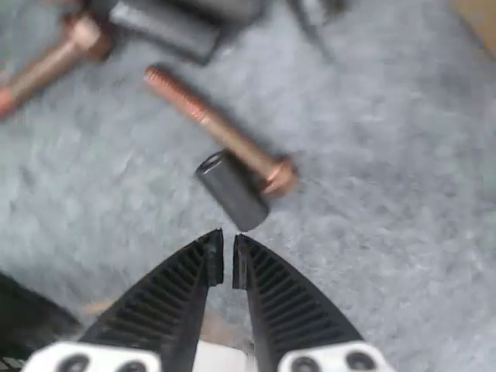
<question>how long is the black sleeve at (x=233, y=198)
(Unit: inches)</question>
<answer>1.4</answer>
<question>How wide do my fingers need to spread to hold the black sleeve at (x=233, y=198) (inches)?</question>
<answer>0.6</answer>
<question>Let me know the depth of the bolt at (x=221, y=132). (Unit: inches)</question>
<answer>5.7</answer>
